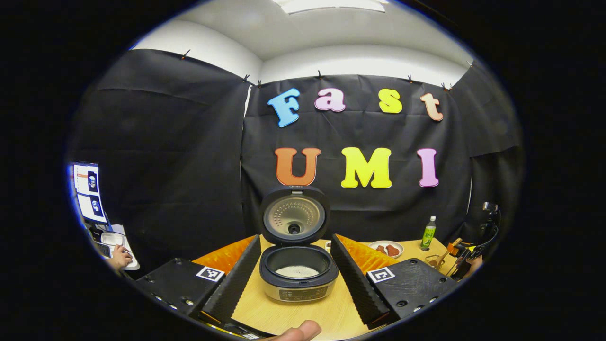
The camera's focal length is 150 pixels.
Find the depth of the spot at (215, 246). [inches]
32.0 in.
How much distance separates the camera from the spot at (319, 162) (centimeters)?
Roughly 103.2 cm from the viewpoint.
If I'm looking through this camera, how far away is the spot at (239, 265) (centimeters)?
Maybe 8.2 cm.
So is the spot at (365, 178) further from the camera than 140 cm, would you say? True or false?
false
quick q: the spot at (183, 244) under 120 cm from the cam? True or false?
true
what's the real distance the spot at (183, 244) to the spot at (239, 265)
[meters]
0.967 m or so.
